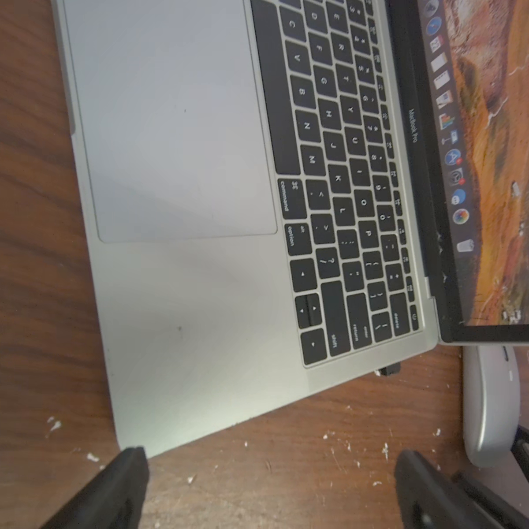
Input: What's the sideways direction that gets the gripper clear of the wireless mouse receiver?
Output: left
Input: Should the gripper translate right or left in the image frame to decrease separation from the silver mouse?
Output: right
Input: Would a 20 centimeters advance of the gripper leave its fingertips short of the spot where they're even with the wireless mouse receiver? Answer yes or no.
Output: No.
